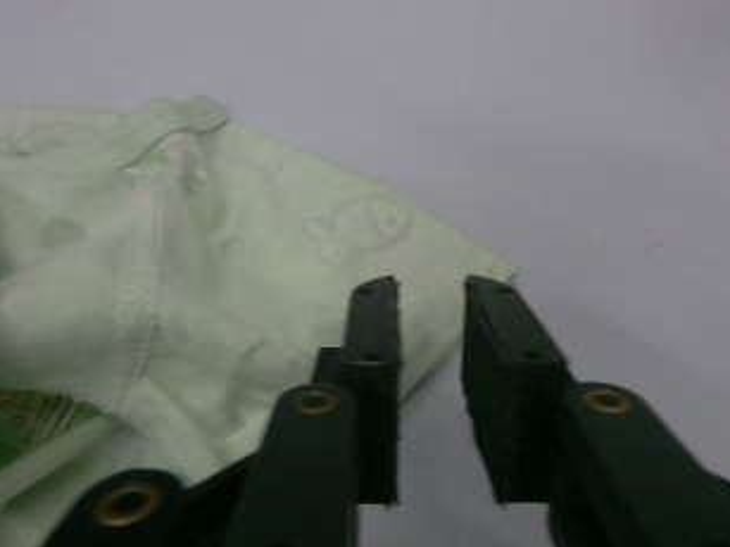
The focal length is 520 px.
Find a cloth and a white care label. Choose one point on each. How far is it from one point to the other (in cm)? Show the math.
Cloth: pixel (129, 255), depth ≈ 10.4 cm
White care label: pixel (29, 419), depth ≈ 9.7 cm
Gap in the image plane ≈ 3.5 cm
Depth gap = 10.4 − 9.7 = 0.7 cm
Straight-line distance = √(gap in the image plane² + depth gap²) = √(3.5² + 0.7²) = 3.6 cm
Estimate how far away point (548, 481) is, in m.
0.074
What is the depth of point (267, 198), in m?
0.140
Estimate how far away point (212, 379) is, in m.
0.099
